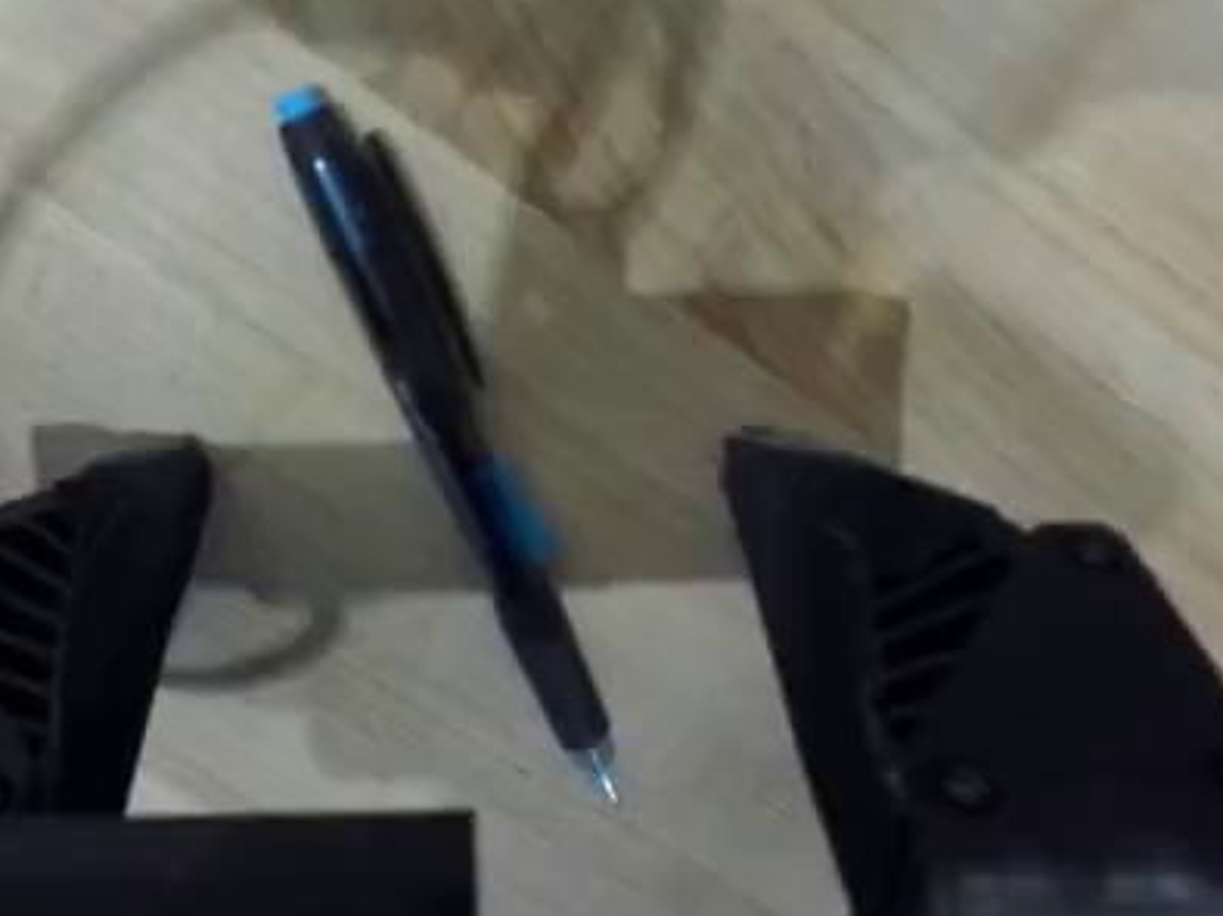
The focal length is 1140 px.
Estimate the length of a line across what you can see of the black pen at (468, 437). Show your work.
Physical size ≈ 13.6 cm
Edge pixels: (307, 88), (614, 750)
Size in the image = √((614 - 307)² + (750 - 88)²) = 730 px
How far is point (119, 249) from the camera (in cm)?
19.5
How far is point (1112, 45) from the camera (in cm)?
18.3
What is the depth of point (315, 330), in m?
0.199
